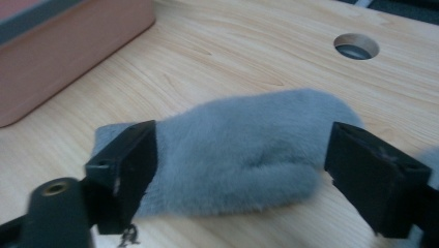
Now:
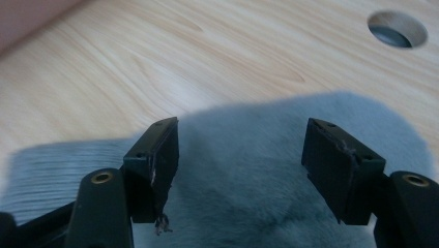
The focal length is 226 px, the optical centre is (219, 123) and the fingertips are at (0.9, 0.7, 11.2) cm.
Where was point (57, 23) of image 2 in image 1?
[113, 55]
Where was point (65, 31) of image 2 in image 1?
[118, 60]
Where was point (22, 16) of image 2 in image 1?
[94, 52]
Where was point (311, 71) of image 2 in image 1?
[288, 78]
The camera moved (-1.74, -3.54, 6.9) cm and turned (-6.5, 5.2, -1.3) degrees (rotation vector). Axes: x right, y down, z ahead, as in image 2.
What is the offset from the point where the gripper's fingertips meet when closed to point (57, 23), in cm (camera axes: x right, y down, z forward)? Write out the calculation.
Same point in image 1: (113, 55)
Lens distortion: small
Corrected for the turn = (113, 55) rotated by (6.5, -5.2, 1.3) degrees = (83, 19)
Disparity in x = 83 − 57 = 26 px
Pixels from centre = 83 − 219 = -136 px
Depth = (focal length × move right − pixels from centre × move ahead) ÷ disparity = (226 × (-1.74) − (-136) × 6.9) ÷ 26 = (-393.24 − (-938.4)) ÷ 26 = 545.16 ÷ 26 = 21.0 cm
Right of the camera ≈ -15.2 cm
Down from the camera ≈ -9.5 cm
From the fingertips = (right, down, depth) − fingertips = (-15.2, -9.5, 21.0) − (0.9, 0.7, 11.2) = (-16.1, -10.2, 9.8) cm
Between the fingers? no
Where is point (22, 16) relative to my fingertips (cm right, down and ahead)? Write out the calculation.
Same point in image 1: (94, 52)
Lens distortion: small
Corrected for the turn = (94, 52) rotated by (6.5, -5.2, 1.3) degrees = (61, 14)
Disparity in x = 61 − 22 = 39 px
Pixels from centre = 61 − 219 = -158 px
Depth = (focal length × move right − pixels from centre × move ahead) ÷ disparity = (226 × (-1.74) − (-158) × 6.9) ÷ 39 = (-393.24 − (-1090.2)) ÷ 39 = 696.96 ÷ 39 = 17.9 cm
Right of the camera ≈ -15.7 cm
Down from the camera ≈ -8.6 cm
From the fingertips = (right, down, depth) − fingertips = (-15.7, -8.6, 17.9) − (0.9, 0.7, 11.2) = (-16.6, -9.3, 6.7) cm
Between the fingers? no
